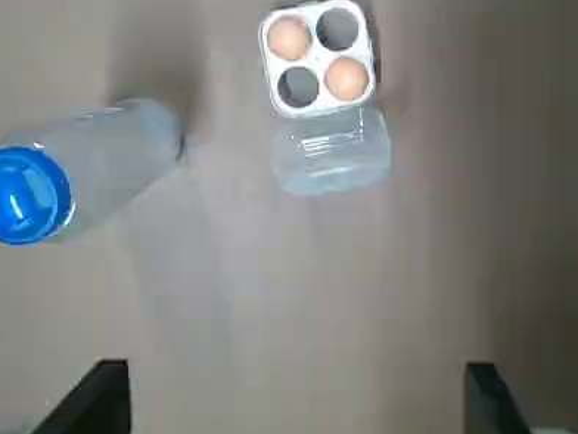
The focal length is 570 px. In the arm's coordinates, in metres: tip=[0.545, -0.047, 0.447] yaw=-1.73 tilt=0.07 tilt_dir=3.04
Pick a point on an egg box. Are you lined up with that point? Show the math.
Egg box: pixel (317, 52)
Going straight down, the gripper lands at: (328, 148)
Error right in the picture ≈ -0.009 m
Error up in the picture ≈ 0.098 m
Picture right, in the arm's axes = (cos(yaw), sin(yaw)) = (cos(-1.73), sin(-1.73)) = (-0.159, -0.987)
Picture up, in the arm's axes = (-sin(yaw), cos(yaw)) = (0.987, -0.159)
Move = error right * picture right + error up * picture up = -0.009 * (-0.159, -0.987) + 0.098 * (0.987, -0.159) = (0.098, -0.007) m
Goal = tip + move = (0.545, -0.047) + (0.098, -0.007) = (0.643, -0.054) m
Distance to move = sqrt(0.098^2 + (-0.007)^2) = 0.098 m
Lined up (within 0.02 m)? 0.098 >= 0.02, so no
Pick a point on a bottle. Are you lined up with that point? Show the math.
Bottle: pixel (52, 180)
Going straight down, the gripper lands at: (328, 148)
Error right in the picture ≈ -0.171 m
Error up in the picture ≈ 0.014 m (as if seen from straight overhead; perspective puts the point's pixel below the landing spot)
Picture right, in the arm's axes = (cos(yaw), sin(yaw)) = (cos(-1.73), sin(-1.73)) = (-0.159, -0.987)
Picture up, in the arm's axes = (-sin(yaw), cos(yaw)) = (0.987, -0.159)
Move = error right * picture right + error up * picture up = -0.171 * (-0.159, -0.987) + 0.014 * (0.987, -0.159) = (0.041, 0.167) m
Goal = tip + move = (0.545, -0.047) + (0.041, 0.167) = (0.586, 0.120) m
Distance to move = sqrt(0.041^2 + 0.167^2) = 0.172 m
Lined up (within 0.02 m)? 0.172 >= 0.02, so no
